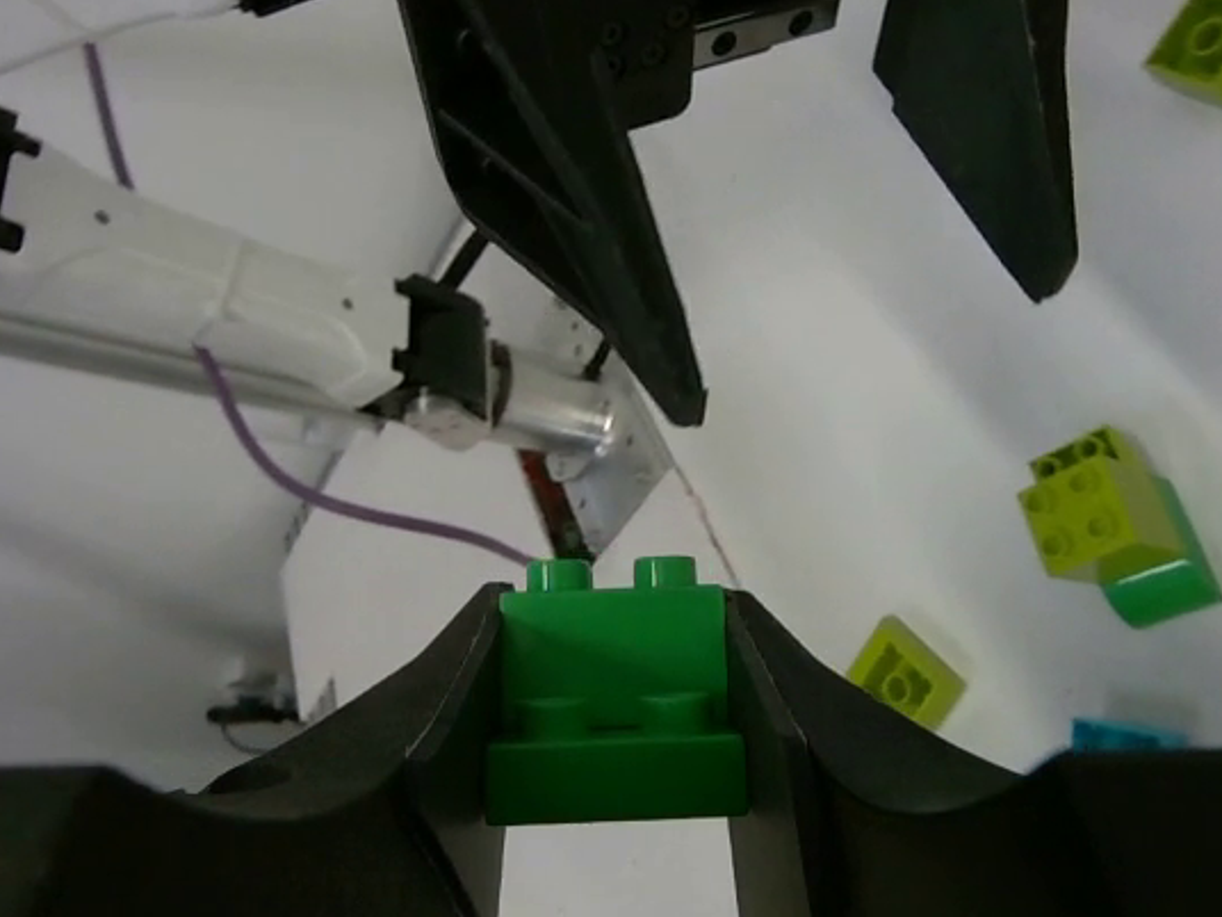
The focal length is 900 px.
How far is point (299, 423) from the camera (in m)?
1.00
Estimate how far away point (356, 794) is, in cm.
6.7
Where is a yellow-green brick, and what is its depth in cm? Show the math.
Pixel: (894, 669)
Endpoints: (867, 645), (955, 703)
Apparent size = √((955 - 867)² + (703 - 645)²) = 105 px
Real size ≈ 4.3 cm
Depth = focal length · real size / apparent size = 900 · 4.3 / 105 = 36.9 cm
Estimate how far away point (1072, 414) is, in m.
0.36
